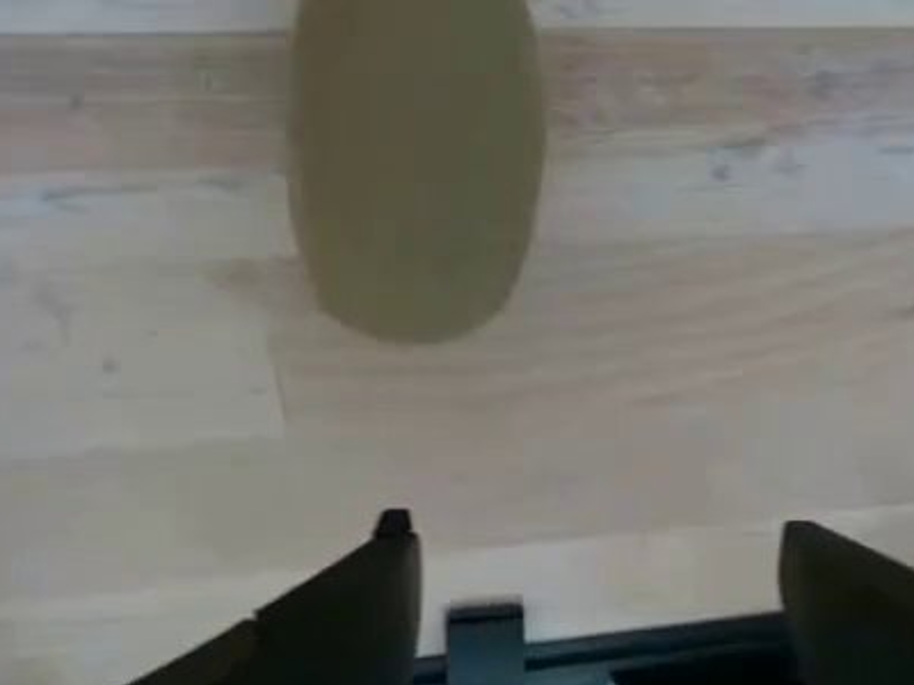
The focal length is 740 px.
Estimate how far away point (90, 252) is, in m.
0.162
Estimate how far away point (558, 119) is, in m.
0.164
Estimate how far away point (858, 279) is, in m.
0.197
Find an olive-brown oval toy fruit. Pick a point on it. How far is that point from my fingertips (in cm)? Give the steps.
Where the fingertips would meet: pixel (597, 548), depth: about 11.0 cm
Olive-brown oval toy fruit: pixel (414, 69), depth: about 15.1 cm
Ahead = object depth - fingertip depth = 15.1 - 11.0 = 4.1 cm
Right of the fingertips: about -3.4 cm
Down from the fingertips: about -9.1 cm
Straight-line distance = sqrt(ahead^2 + right^2 + down^2) = sqrt(4.1^2 + (-3.4)^2 + (-9.1)^2) = 10.5 cm
